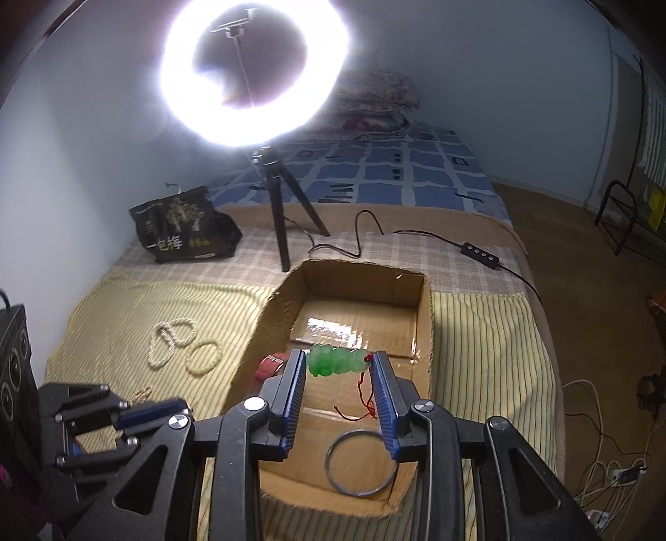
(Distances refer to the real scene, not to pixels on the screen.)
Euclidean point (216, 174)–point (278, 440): 1091 mm
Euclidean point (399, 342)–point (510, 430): 239 mm
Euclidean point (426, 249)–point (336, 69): 316 mm
